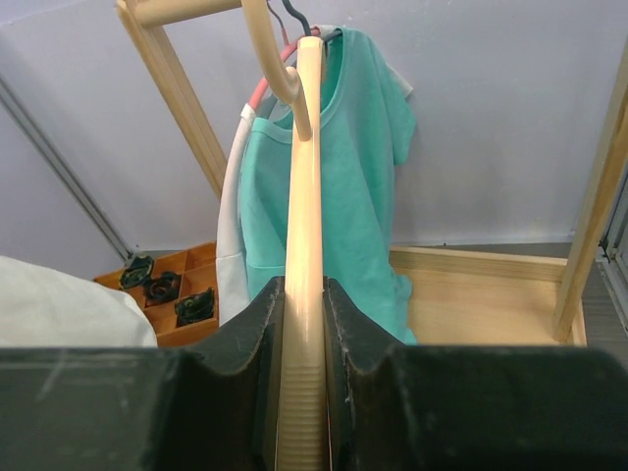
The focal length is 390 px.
[request] What is the distance between the camera and the spot at (42, 181) in cm? Leave out the unit.
[reply] 90.8
[request] Which is closer: the spot at (449, 333), the spot at (368, 147)?
[reply] spot at (368, 147)
[request] Am I right that the spot at (107, 165) is closer to the camera than the spot at (337, 267), or not?
[reply] no
[request] Relative to the camera, is the spot at (36, 31) nearer than the spot at (617, 161)?
[reply] no
[request] Find the real distance, not the image one, between the spot at (449, 333) and the spot at (368, 147). Report lengths in cm. Leave out the unit.
[reply] 34.7
[request] What's the 3D distance the spot at (42, 181) to the spot at (107, 165) in cm? Leave out the unit.
[reply] 15.3
[request] Estimate the true distance between the spot at (36, 31) and the spot at (337, 267). Report lengths in cm. Leave out the unit.
[reply] 73.5
